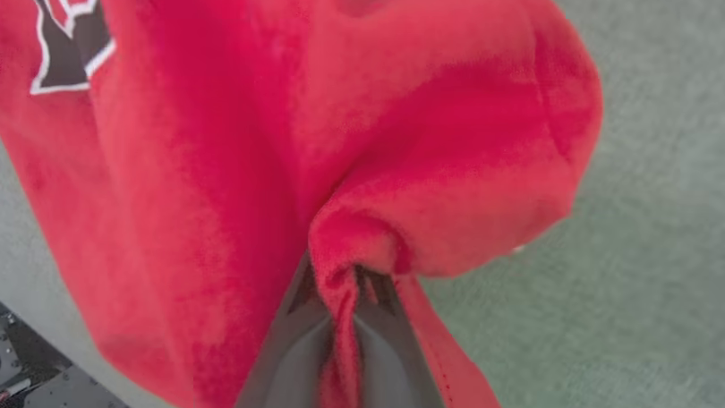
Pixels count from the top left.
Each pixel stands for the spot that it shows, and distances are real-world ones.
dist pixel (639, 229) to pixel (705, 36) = 5.3 centimeters
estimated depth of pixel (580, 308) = 12.2 centimeters
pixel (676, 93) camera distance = 11.6 centimeters
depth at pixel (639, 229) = 11.9 centimeters
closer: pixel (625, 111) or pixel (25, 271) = pixel (625, 111)
